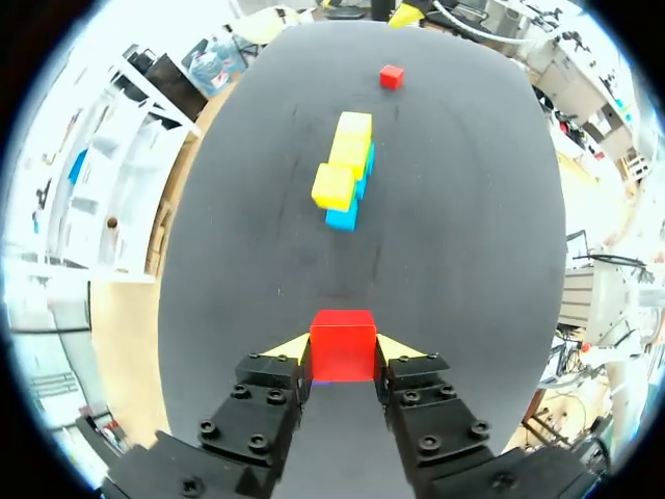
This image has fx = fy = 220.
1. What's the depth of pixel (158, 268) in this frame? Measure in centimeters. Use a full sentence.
Pixel (158, 268) has a depth from the camera of 111.8 cm.
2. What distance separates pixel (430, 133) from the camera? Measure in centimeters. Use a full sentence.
The depth of pixel (430, 133) is 26.9 cm.
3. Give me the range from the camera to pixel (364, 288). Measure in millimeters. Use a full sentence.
In this image, the depth of pixel (364, 288) is roughly 255 mm.
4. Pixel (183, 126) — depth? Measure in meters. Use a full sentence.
In camera coordinates, pixel (183, 126) has a depth of 1.062 m.
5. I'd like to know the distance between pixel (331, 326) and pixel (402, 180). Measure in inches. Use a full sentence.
Measured in 3D, the distance from pixel (331, 326) to pixel (402, 180) is 9.0 in.
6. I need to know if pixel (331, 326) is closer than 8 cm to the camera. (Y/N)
N.
